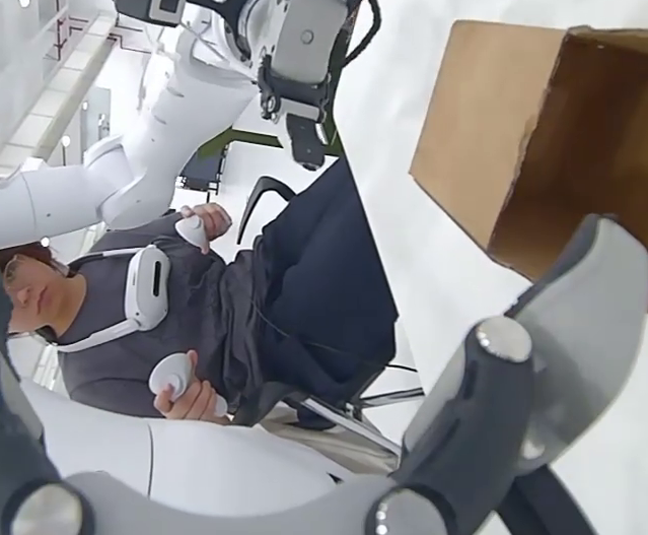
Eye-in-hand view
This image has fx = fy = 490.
The spot at 67,115 nearer to the lens than the spot at 582,489?
=> No
In terms of distance to the camera, which is greater: the spot at 160,492 or the spot at 347,146?
=> spot at 347,146
Depth-wise, which is further back, the spot at 231,509 or the spot at 493,469?
=> spot at 231,509
